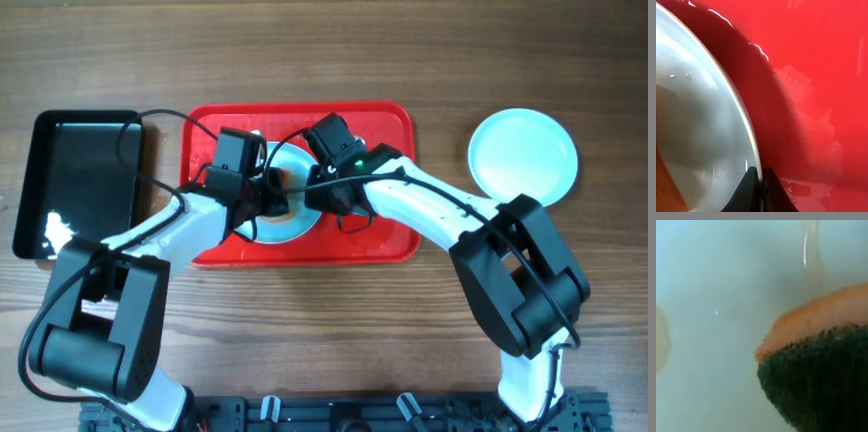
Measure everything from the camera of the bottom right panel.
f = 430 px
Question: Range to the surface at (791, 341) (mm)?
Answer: about 81 millimetres

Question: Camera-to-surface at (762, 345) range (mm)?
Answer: about 96 millimetres

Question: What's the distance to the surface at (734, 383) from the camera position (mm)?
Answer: about 101 millimetres

